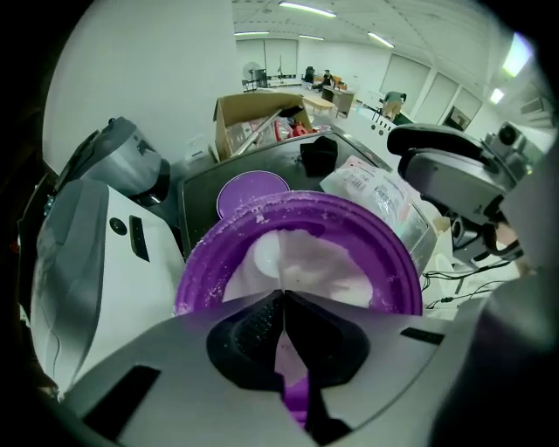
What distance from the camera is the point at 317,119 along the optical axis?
111.9cm

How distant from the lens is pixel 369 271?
120 millimetres

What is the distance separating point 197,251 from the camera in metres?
0.081

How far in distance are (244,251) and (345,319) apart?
109mm

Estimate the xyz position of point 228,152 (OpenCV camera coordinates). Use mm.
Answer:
(-238, -334, 535)

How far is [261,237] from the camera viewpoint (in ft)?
0.443

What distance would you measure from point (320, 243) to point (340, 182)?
13.7cm

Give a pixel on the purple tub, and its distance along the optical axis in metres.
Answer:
(388, 261), 0.091 metres

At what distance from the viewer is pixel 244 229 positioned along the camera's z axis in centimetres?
10.8

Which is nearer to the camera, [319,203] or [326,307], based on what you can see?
[326,307]

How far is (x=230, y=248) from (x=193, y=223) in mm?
225

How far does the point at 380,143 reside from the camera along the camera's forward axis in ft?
6.034

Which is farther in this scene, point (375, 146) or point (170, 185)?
point (375, 146)

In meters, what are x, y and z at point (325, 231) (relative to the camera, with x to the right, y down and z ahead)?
(0.046, 0.006, 0.131)

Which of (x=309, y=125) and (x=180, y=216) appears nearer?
(x=180, y=216)

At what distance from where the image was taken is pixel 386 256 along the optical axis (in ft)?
0.302

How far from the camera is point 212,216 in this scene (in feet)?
0.919

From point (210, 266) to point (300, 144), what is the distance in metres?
0.442
